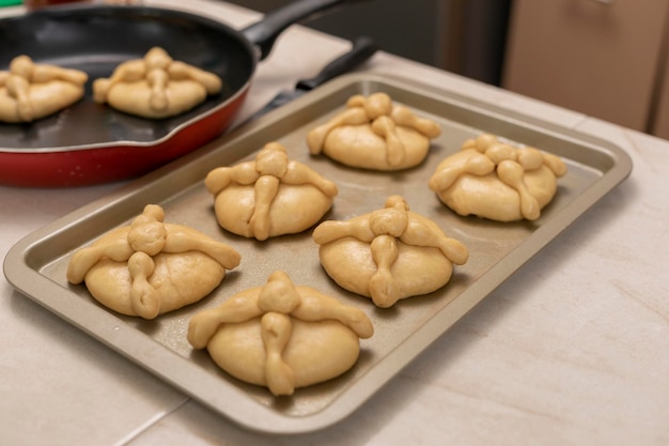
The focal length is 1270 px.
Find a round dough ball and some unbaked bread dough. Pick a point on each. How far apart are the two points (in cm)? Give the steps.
Round dough ball: at (298, 353), depth ≈ 70.3 cm
Unbaked bread dough: at (280, 335), depth ≈ 69.7 cm
Gap in the image plane ≈ 1.4 cm
Depth gap = 70.3 − 69.7 = 0.6 cm
Straight-line distance = √(gap in the image plane² + depth gap²) = √(1.4² + 0.6²) = 1.5 cm
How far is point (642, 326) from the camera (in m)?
0.765
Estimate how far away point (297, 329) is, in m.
0.715
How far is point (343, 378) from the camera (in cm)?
71.7
